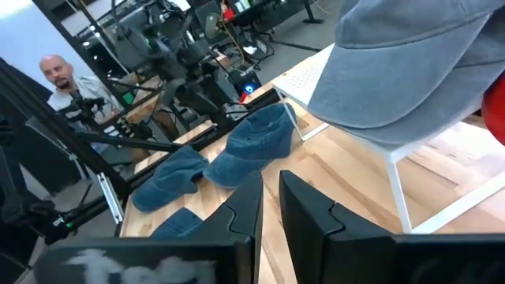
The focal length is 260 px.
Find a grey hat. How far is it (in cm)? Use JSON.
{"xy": [404, 39], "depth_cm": 21.5}
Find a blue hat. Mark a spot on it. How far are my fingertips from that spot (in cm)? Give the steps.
Where the fingertips would meet: at (275, 184), depth ≈ 10.9 cm
Blue hat: at (258, 143), depth ≈ 55.9 cm
Ahead = object depth - fingertip depth = 55.9 - 10.9 = 45.0 cm
Right of the fingertips ≈ 0.7 cm
Down from the fingertips ≈ -1.4 cm
Total distance = √(ahead² + right² + down²) = √(45.0² + 0.7² + (-1.4)²) = 45.0 cm
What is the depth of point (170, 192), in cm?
64.4
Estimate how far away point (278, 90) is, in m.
0.489
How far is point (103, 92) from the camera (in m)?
2.030
